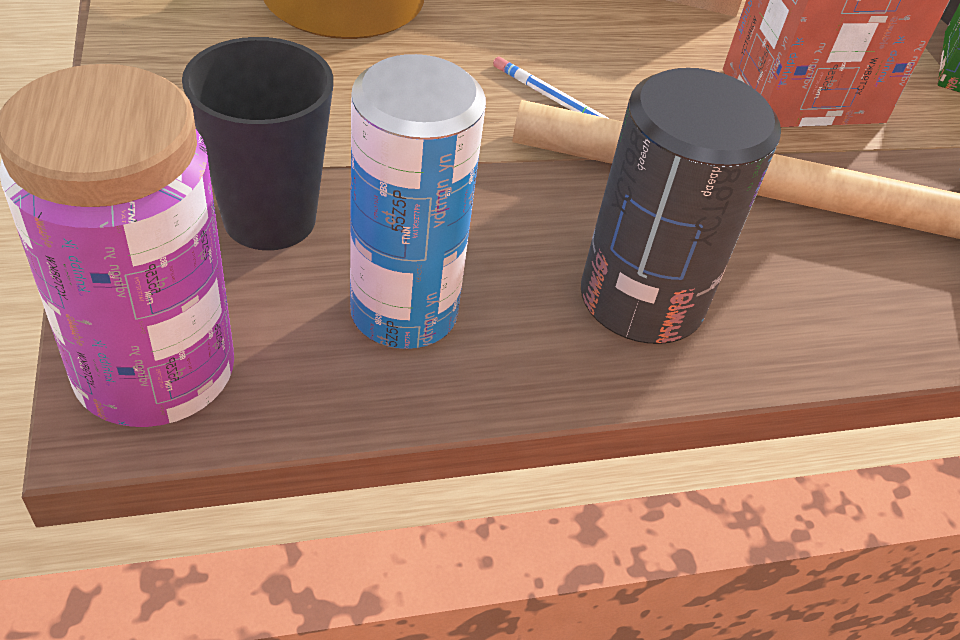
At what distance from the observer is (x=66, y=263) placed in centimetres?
33.8

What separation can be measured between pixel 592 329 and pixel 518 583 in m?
0.29

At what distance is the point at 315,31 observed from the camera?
0.62 metres

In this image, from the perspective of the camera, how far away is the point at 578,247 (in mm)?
522

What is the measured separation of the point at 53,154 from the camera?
1.040ft

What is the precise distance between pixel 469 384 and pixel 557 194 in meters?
0.15

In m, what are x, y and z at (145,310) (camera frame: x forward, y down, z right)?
(0.360, -0.004, -0.125)

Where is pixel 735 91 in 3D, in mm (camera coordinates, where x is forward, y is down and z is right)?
(420, -100, 112)

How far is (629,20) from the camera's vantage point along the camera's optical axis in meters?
0.68

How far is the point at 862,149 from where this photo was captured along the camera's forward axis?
60.8cm

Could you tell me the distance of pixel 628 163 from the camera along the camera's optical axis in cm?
41.7

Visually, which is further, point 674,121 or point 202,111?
point 202,111

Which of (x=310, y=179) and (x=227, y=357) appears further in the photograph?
(x=310, y=179)

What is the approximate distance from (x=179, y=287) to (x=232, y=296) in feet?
0.36

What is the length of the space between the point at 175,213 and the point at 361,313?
0.13 metres

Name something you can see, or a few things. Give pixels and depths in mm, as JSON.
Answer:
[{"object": "can", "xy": [411, 196], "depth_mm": 385}, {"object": "pen", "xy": [543, 87], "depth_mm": 605}]

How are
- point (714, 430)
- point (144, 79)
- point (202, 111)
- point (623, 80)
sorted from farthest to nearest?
point (623, 80)
point (714, 430)
point (202, 111)
point (144, 79)

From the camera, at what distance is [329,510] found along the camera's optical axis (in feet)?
4.58
